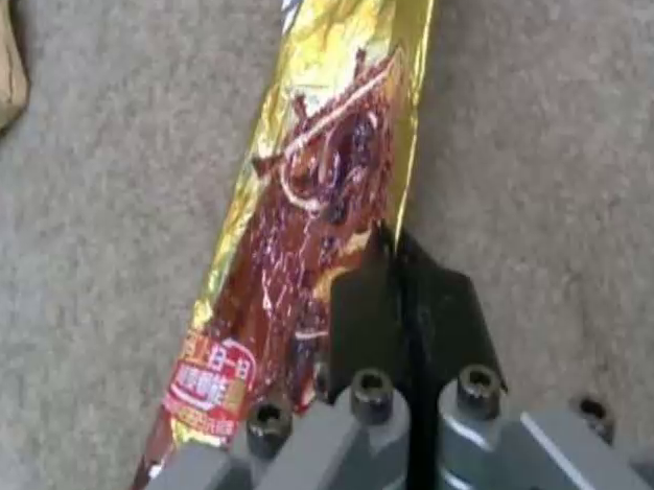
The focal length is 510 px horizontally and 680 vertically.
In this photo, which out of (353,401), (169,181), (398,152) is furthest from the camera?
(169,181)

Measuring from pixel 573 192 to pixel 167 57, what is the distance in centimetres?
13.4

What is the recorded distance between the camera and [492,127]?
130mm

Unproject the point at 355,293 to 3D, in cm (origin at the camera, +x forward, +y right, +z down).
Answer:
(11.4, 0.7, 0.8)

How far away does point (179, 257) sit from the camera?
162mm

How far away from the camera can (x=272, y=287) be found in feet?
0.47

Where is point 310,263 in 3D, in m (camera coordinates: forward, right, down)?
(0.140, -0.004, 0.004)

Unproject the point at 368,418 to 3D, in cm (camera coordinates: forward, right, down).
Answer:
(8.8, 0.7, 2.3)

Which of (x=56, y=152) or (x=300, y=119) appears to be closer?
(x=300, y=119)

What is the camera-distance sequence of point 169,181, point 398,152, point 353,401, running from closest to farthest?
point 353,401 < point 398,152 < point 169,181

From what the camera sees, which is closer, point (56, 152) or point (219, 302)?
point (219, 302)

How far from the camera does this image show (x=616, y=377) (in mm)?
109

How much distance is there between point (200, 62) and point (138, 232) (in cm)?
4.7

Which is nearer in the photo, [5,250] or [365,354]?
[365,354]

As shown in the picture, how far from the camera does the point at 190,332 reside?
0.15 meters

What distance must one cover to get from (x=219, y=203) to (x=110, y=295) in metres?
0.05

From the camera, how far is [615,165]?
0.12m

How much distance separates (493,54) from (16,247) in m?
0.17

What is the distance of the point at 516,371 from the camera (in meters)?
0.12

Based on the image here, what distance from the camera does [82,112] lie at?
0.626ft

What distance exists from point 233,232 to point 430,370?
0.256ft

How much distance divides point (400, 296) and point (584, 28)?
0.229ft

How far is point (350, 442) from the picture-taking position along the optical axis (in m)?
0.08
